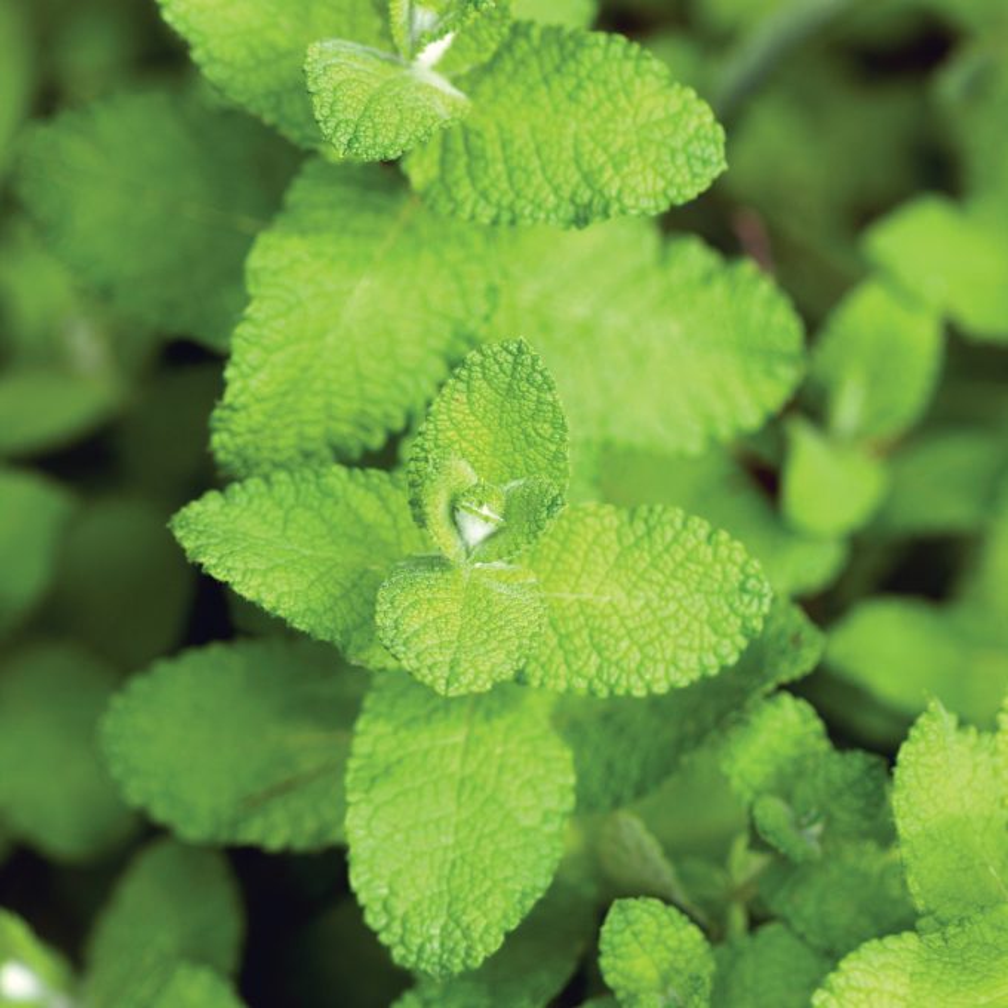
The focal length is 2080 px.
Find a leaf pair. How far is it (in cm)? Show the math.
Pixel: (485, 556)
Edge pixels: (187, 507), (765, 601)
Apparent span = √((765 − 187)² + (601 − 507)²) = 586 px
True span ≈ 7.1 cm
Depth = focal length × true span / apparent span = 2080 × 7.1 / 586 = 25.2 cm
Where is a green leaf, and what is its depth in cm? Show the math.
Pixel: (569, 134)
Edge pixels: (412, 154), (715, 122)
Apparent span = √((715 − 412)² + (154 − 122)²) = 305 px
True span ≈ 3.8 cm
Depth = focal length × true span / apparent span = 2080 × 3.8 / 305 = 25.9 cm
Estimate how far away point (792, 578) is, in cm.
32.5
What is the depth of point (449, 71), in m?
0.264
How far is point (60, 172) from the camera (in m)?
0.302
